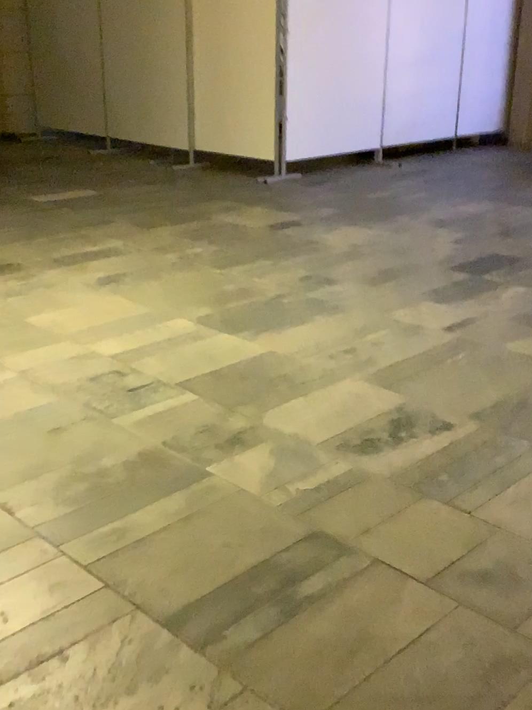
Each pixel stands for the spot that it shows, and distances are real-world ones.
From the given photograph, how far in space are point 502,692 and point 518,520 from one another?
59 centimetres

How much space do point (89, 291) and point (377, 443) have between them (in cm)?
180

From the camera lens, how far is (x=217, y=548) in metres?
1.85

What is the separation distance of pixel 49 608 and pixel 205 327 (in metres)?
1.73

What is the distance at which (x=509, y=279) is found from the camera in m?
3.96

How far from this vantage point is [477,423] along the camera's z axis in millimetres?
2466

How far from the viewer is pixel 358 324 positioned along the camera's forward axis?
11.0 feet

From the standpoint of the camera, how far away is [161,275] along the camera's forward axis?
156 inches

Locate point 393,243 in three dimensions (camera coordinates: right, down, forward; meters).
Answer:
(0.69, -0.60, 4.61)

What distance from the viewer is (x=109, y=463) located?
86.8 inches

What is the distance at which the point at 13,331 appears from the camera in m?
3.19

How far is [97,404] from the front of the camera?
2565 mm

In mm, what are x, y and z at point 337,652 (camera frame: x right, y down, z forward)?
(130, 537, 1535)

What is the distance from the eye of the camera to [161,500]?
6.69 ft

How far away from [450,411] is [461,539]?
717 mm

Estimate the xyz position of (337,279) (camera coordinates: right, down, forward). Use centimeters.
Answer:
(33, -35, 393)

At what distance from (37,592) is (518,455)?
1.29m
